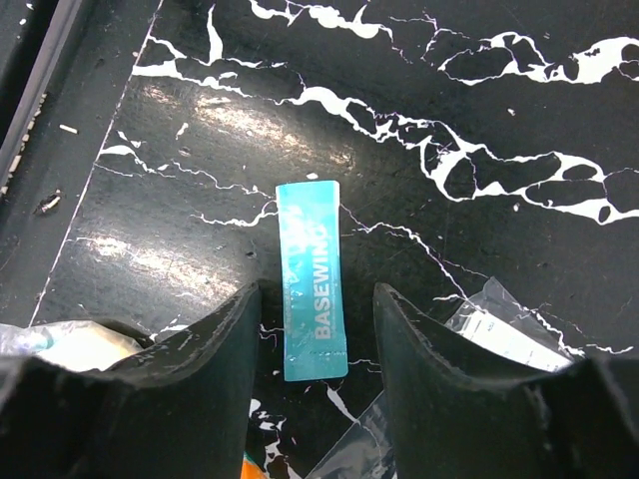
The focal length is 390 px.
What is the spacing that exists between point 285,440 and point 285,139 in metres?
0.119

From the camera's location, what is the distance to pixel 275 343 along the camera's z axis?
0.502ft

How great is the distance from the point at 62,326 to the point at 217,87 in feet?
0.358

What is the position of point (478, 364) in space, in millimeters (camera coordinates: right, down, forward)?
(29, 23, 73)

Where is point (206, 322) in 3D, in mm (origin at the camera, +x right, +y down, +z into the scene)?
(-31, 21, 103)

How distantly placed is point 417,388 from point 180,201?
114mm

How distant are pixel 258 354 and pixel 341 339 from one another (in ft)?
0.107

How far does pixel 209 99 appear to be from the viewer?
15.4 centimetres

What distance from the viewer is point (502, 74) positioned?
15.9 cm

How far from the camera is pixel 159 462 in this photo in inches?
2.38

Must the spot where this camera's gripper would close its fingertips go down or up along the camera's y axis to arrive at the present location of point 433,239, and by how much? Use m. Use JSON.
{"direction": "up", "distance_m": 0.021}

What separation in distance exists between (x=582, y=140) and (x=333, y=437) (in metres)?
0.158

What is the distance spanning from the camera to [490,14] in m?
0.159

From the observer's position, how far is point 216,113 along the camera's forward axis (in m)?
0.154

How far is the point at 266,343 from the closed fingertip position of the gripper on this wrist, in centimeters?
2.9

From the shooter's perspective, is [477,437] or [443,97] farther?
[443,97]

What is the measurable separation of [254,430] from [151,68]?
0.486ft

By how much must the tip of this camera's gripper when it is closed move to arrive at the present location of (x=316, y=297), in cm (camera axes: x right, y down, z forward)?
(-0.1, 0.2, 0.2)

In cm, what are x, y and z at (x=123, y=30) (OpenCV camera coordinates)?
(-8.4, -9.0, 16.3)

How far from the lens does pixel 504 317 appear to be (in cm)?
15.2

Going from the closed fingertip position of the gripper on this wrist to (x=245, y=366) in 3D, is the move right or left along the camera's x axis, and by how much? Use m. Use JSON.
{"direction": "left", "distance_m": 0.021}

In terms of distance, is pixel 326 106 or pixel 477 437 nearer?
pixel 477 437

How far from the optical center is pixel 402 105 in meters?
0.157

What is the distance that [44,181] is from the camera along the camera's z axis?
0.533 ft
